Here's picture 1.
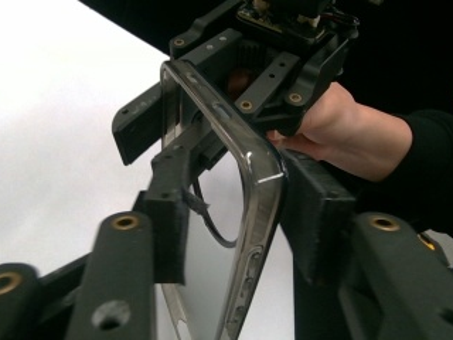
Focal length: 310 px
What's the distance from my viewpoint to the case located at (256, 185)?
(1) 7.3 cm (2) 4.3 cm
1

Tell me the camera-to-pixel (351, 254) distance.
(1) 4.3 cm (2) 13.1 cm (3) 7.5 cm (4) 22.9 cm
3

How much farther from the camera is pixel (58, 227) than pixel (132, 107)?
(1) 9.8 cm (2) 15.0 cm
1

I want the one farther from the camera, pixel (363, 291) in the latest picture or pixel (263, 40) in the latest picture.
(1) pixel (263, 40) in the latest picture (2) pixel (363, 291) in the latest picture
1

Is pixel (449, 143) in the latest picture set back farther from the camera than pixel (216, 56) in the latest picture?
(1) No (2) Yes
2

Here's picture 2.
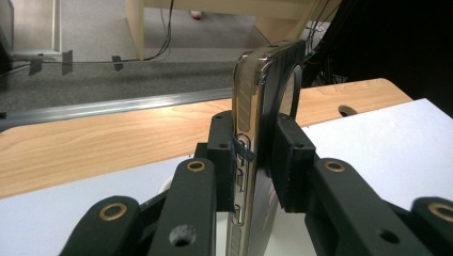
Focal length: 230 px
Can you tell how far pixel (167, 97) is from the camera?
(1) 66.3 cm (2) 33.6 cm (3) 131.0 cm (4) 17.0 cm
3

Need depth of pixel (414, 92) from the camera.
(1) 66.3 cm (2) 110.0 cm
2

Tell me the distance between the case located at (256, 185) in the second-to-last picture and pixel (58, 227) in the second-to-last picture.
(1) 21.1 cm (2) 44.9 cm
1

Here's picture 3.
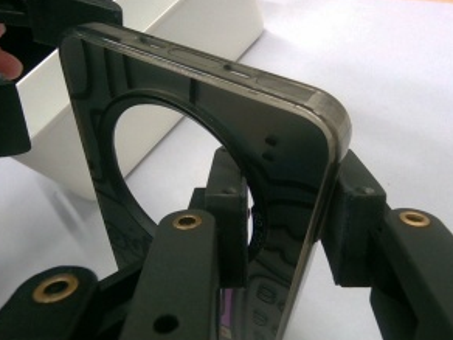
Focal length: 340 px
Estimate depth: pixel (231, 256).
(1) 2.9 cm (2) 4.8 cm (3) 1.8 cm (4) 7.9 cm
4

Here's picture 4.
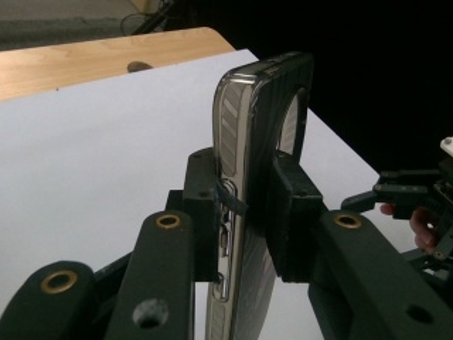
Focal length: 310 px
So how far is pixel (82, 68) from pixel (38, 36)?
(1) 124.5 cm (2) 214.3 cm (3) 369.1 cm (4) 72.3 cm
1

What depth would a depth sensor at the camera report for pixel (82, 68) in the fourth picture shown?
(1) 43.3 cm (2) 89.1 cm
1

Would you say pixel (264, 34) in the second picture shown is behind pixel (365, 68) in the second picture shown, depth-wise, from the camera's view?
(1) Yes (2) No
1

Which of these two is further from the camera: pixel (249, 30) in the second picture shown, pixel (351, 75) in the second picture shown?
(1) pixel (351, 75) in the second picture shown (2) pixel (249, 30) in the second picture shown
2

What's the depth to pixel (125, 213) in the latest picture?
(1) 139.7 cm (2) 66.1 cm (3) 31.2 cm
3

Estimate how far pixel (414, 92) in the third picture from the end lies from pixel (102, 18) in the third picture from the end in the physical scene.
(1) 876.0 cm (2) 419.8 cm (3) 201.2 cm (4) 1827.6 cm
3

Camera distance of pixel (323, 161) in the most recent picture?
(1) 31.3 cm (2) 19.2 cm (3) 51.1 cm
3

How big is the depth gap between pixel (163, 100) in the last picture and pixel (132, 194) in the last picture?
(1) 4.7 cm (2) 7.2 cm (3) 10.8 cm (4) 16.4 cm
3

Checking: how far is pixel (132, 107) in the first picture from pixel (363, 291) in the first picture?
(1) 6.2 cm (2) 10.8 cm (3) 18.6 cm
2

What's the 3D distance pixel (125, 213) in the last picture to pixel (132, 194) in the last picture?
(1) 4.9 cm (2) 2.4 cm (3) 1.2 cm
2

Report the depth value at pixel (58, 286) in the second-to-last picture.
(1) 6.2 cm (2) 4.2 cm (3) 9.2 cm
1

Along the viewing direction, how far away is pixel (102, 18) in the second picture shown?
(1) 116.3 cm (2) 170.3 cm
2

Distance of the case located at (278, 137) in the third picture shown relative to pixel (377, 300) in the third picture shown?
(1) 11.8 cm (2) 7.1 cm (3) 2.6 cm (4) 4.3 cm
4

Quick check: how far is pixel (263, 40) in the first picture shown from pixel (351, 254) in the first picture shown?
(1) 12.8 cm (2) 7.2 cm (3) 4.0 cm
1

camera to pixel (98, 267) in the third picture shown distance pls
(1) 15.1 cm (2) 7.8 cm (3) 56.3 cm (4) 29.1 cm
4

